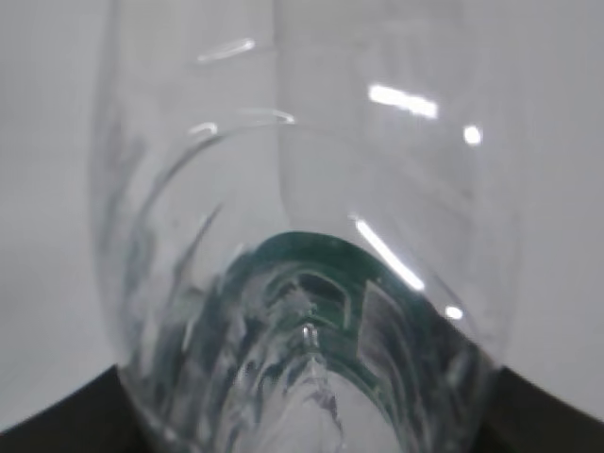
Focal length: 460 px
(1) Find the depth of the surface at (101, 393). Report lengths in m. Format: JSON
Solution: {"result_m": 0.074}
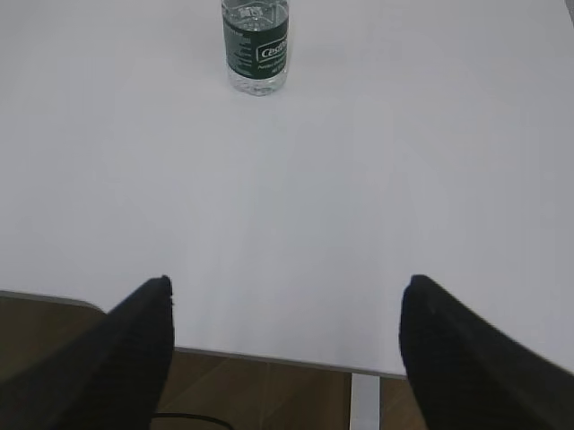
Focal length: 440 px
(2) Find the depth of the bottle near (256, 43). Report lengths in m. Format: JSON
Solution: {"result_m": 0.377}
